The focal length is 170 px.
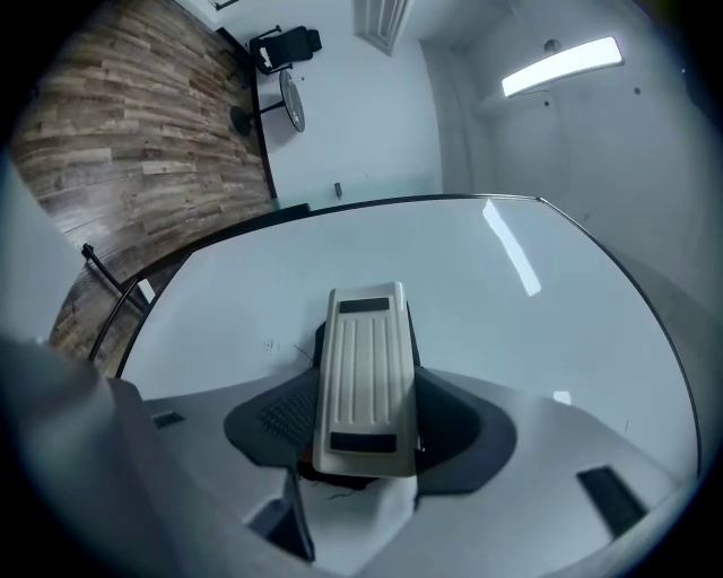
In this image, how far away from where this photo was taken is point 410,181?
211.2 cm

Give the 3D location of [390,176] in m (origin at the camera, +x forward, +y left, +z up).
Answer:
(2.081, -0.359, 1.532)

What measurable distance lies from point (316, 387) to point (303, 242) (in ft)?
0.662

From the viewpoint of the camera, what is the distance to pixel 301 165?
1957mm

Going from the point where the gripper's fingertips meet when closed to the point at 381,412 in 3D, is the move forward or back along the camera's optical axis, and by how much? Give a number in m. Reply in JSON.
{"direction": "back", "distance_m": 0.031}

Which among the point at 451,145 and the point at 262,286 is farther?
the point at 451,145

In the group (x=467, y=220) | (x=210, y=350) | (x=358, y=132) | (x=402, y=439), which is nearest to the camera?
(x=402, y=439)

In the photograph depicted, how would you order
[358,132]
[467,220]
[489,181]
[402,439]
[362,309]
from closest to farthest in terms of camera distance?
[402,439] < [362,309] < [467,220] < [358,132] < [489,181]

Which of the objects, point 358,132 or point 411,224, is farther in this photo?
point 358,132

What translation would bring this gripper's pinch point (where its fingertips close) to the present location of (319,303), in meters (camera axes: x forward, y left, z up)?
(0.048, 0.034, 0.040)

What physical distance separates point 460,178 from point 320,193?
6.737 ft

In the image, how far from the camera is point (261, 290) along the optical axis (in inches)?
6.94

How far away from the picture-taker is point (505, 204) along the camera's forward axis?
26.2 cm

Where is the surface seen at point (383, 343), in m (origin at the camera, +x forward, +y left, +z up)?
(0.096, -0.011, -0.032)

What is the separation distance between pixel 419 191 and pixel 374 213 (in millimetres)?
2423

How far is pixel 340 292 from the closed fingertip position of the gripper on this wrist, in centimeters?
5.1

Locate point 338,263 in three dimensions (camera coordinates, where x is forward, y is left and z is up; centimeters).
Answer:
(19.0, 2.9, 2.8)

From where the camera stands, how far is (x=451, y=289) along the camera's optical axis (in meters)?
0.146

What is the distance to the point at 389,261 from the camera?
0.182 m

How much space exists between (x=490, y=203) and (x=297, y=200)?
8.276ft

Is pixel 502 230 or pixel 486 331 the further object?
pixel 502 230

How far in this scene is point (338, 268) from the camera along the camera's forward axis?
184 millimetres

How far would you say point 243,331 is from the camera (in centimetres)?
14.1

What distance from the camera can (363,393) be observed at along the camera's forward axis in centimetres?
8.2

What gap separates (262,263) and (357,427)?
0.726ft

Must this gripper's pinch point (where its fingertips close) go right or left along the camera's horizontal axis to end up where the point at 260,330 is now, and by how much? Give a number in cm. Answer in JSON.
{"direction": "left", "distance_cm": 8.8}

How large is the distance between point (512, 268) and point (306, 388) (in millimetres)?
219
